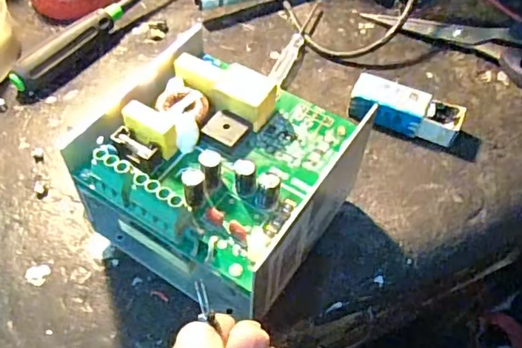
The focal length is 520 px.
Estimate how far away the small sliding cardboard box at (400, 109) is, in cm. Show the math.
Edge pixels: (351, 92), (461, 129)
Actual size ≈ 7.5 cm
Apparent size = sqrt((461 - 351)^2 + (129 - 92)^2) = 116 px
Depth = focal length * actual size / apparent size = 520 * 7.5 / 116 = 33.6 cm
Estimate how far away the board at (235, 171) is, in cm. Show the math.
Edge pixels: (75, 130), (291, 278)
Actual size ≈ 12.3 cm
Apparent size = sqrt((291 - 75)^2 + (278 - 130)^2) = 262 px
Depth = focal length * actual size / apparent size = 520 * 12.3 / 262 = 24.4 cm
